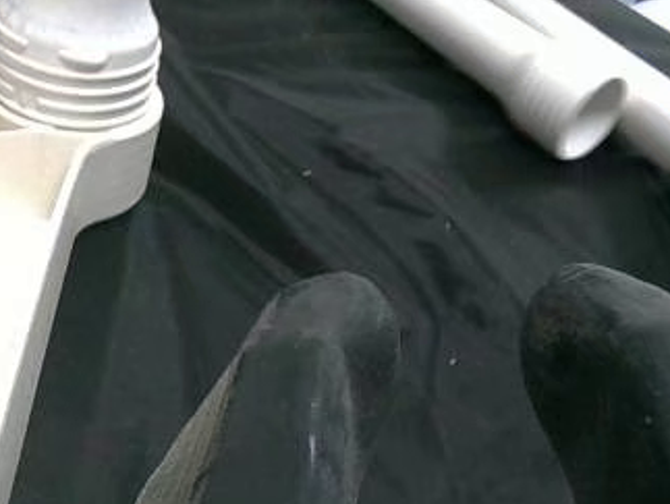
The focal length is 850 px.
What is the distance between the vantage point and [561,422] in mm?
89

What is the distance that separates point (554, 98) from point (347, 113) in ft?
0.321

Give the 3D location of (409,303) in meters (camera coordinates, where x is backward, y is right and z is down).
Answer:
(-0.299, 0.027, 0.018)

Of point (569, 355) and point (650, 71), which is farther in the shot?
point (650, 71)

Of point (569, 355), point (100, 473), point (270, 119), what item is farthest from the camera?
point (270, 119)

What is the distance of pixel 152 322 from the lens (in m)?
0.264

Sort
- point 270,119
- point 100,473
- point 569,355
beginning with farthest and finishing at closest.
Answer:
point 270,119 > point 100,473 > point 569,355

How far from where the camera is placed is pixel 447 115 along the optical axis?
41.7 cm

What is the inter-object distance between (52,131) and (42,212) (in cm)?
2.8

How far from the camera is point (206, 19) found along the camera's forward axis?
42.3 cm

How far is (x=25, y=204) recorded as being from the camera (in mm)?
267

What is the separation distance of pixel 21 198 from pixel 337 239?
10.9 centimetres

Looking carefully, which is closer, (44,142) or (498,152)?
(44,142)

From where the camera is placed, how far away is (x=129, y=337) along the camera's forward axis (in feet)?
0.843

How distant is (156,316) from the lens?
266mm

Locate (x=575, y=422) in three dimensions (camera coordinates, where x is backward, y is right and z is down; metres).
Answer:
(-0.083, 0.024, 0.017)

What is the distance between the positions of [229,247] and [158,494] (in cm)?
23.3

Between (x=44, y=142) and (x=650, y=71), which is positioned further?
(x=650, y=71)

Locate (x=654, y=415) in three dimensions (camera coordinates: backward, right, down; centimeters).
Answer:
(-6.6, 2.5, 1.3)

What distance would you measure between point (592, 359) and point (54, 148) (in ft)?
0.707

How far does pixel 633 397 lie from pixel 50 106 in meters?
0.224

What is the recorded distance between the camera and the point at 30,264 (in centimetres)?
26.0

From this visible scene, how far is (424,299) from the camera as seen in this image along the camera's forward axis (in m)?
0.303
